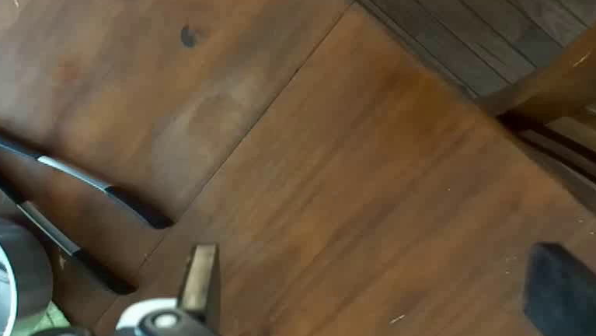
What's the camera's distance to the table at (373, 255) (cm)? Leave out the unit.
51.9

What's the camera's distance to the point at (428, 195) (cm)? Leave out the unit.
50.1

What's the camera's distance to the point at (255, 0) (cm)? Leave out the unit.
49.9

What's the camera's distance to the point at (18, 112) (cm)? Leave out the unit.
56.0

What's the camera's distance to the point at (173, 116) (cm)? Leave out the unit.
53.2

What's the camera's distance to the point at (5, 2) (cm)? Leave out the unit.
54.2

